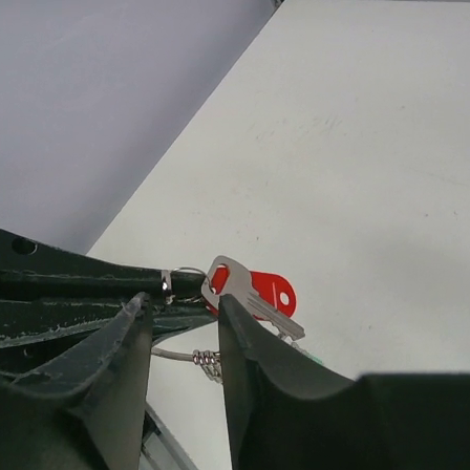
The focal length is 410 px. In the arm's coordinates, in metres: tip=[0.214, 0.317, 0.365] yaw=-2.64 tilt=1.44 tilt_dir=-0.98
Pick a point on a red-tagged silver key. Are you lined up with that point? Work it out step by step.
Red-tagged silver key: at (237, 285)
Going straight down, the gripper lands at: (375, 424)
Error right in the picture ≈ 0.011 m (as if seen from straight overhead; perspective puts the point's pixel left of the landing spot)
Error up in the picture ≈ 0.013 m
Picture right, in the arm's axes = (cos(yaw), sin(yaw)) = (cos(-2.64), sin(-2.64)) = (-0.877, -0.481)
Picture up, in the arm's axes = (-sin(yaw), cos(yaw)) = (0.481, -0.877)
Move = error right × picture right + error up × picture up = 0.011 × (-0.877, -0.481) + 0.013 × (0.481, -0.877) = (-0.003, -0.017) m
Goal = tip + move = (0.214, 0.317) + (-0.003, -0.017) = (0.211, 0.300) m
Length of the move = √((-0.003)² + (-0.017)²) = 0.017 m
Lined up (within 0.02 m)? 0.017 < 0.02, so yes
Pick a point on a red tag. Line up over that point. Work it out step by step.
Red tag: at (268, 289)
Going straight down, the gripper lands at: (375, 424)
Error right in the picture ≈ 0.018 m (as if seen from straight overhead; perspective puts the point's pixel left of the landing spot)
Error up in the picture ≈ 0.018 m
Picture right, in the arm's axes = (cos(yaw), sin(yaw)) = (cos(-2.64), sin(-2.64)) = (-0.877, -0.481)
Picture up, in the arm's axes = (-sin(yaw), cos(yaw)) = (0.481, -0.877)
Move = error right × picture right + error up × picture up = 0.018 × (-0.877, -0.481) + 0.018 × (0.481, -0.877) = (-0.007, -0.024) m
Goal = tip + move = (0.214, 0.317) + (-0.007, -0.024) = (0.207, 0.293) m
Length of the move = √((-0.007)² + (-0.024)²) = 0.025 m
Lined up before moving (within 0.02 m)? 0.025 ≥ 0.02, so no
